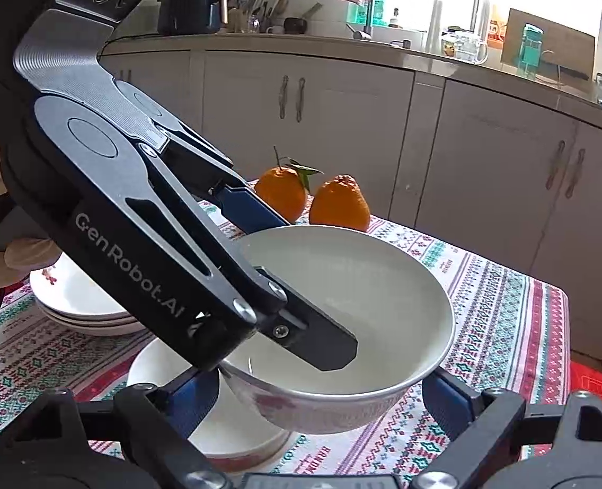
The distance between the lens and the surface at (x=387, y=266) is 18.1cm.
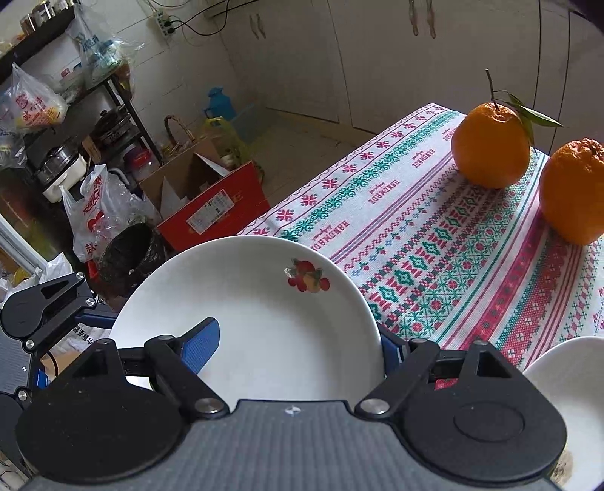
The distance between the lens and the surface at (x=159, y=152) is 114.9cm.
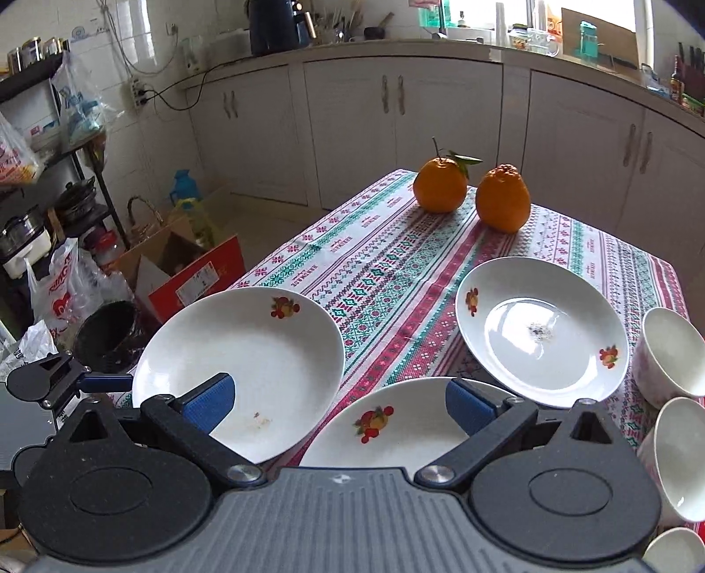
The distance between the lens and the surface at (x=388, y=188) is 52.2cm.
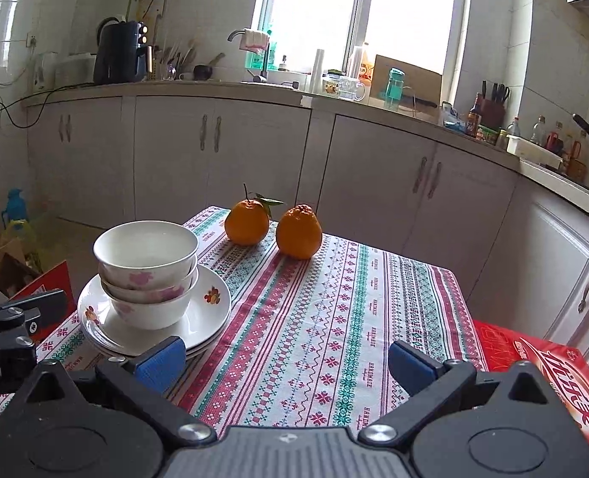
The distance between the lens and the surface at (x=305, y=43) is 146.9cm.
